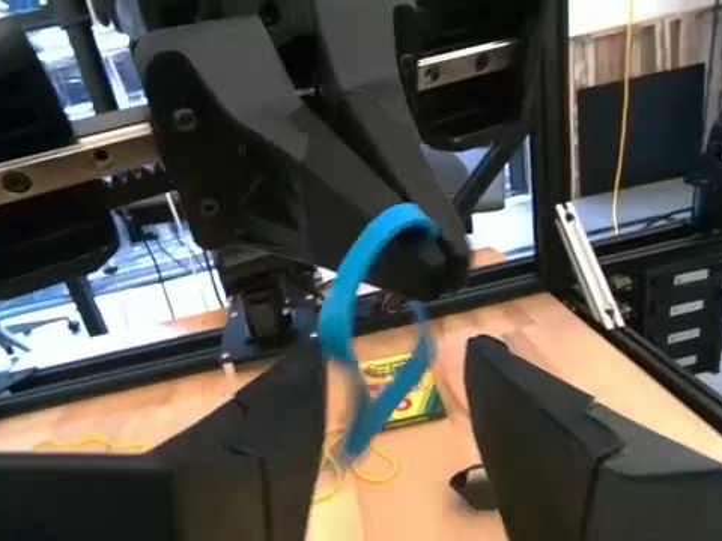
What's the range from the camera to point column 536, row 278? A rough figure will do. Answer in a sentence.
From where the picture was taken, point column 536, row 278 is about 622 millimeters away.
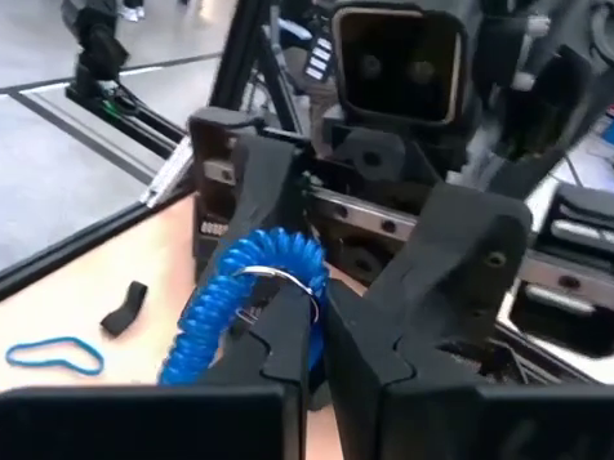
What's the range from the camera to the coil at column 212, row 308? A rough figure will do. Answer in a sentence.
From where the picture was taken, the coil at column 212, row 308 is about 107 millimeters away.
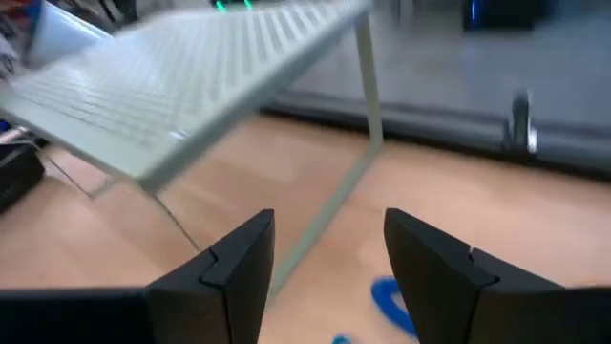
What's the range from the camera to point column 438, row 310? A rough figure will do. Answer in a sentence.
From where the picture was taken, point column 438, row 310 is about 74 millimeters away.
